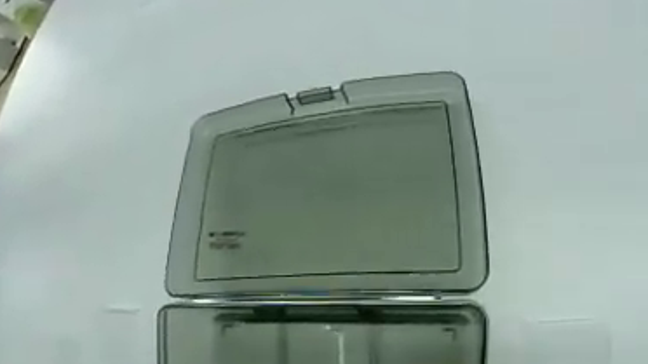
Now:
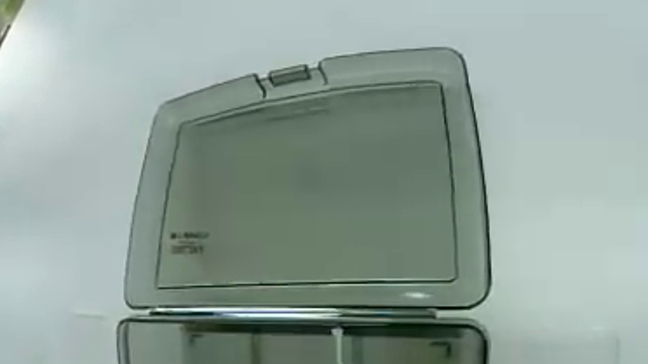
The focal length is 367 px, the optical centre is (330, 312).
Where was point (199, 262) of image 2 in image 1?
[235, 257]
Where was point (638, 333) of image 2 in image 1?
[628, 321]
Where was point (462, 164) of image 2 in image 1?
[463, 172]
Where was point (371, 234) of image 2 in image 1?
[387, 232]
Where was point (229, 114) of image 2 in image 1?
[261, 128]
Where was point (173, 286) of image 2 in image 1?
[210, 278]
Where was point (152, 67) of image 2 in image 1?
[185, 83]
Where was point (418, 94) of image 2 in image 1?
[427, 113]
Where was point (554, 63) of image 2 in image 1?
[548, 81]
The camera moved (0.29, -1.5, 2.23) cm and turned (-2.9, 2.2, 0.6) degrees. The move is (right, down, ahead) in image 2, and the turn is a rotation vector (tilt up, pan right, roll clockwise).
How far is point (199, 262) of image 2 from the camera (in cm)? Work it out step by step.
In image 1: (235, 257)
Lens distortion: too large to triangulate
Depth ~ 16.5 cm
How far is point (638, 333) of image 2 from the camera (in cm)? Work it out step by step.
In image 1: (628, 321)
Lens distortion: too large to triangulate
Depth ~ 13.4 cm
